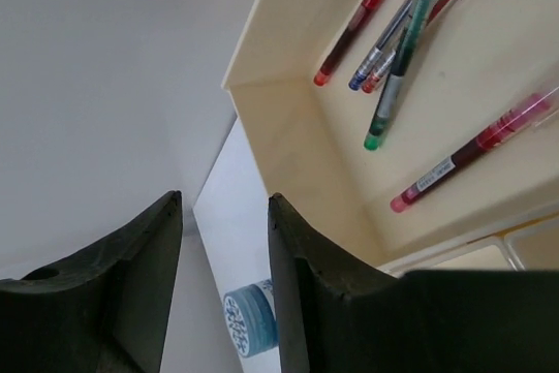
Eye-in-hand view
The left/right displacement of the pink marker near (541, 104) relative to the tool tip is 13 cm right.
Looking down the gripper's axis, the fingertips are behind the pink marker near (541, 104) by 4 cm.
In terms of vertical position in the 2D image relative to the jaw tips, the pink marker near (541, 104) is further up.
